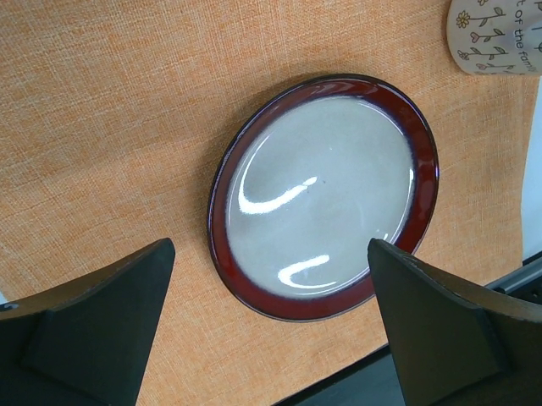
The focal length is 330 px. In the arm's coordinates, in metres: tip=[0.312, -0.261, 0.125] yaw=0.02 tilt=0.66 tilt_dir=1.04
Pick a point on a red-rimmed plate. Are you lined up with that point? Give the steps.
Red-rimmed plate: pixel (330, 169)
Going straight down, the gripper lands at: (223, 194)
Error right in the image ≈ 0.086 m
Error up in the image ≈ 0.008 m
Image right, in the arm's axes = (cos(yaw), sin(yaw)) = (cos(0.02), sin(0.02)) = (1.000, 0.020)
Image up, in the arm's axes = (-sin(yaw), cos(yaw)) = (-0.020, 1.000)
Move = error right · image right + error up · image up = 0.086 · (1.000, 0.020) + 0.008 · (-0.020, 1.000) = (0.086, 0.010) m
Target = tip + move = (0.312, -0.261) + (0.086, 0.010) = (0.398, -0.251) m
Distance to move = √(0.086² + 0.010²) = 0.087 m
Lined up (within 0.02 m)? 0.087 ≥ 0.02, so no
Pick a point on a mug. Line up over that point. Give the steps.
Mug: pixel (494, 34)
Going straight down, the gripper lands at: (223, 194)
Error right in the image ≈ 0.189 m
Error up in the image ≈ 0.104 m
Image right, in the arm's axes = (cos(yaw), sin(yaw)) = (cos(0.02), sin(0.02)) = (1.000, 0.020)
Image up, in the arm's axes = (-sin(yaw), cos(yaw)) = (-0.020, 1.000)
Move = error right · image right + error up · image up = 0.189 · (1.000, 0.020) + 0.104 · (-0.020, 1.000) = (0.187, 0.108) m
Target = tip + move = (0.312, -0.261) + (0.187, 0.108) = (0.499, -0.153) m
Distance to move = √(0.187² + 0.108²) = 0.216 m
Already lined up (within 0.02 m)? 0.216 ≥ 0.02, so no
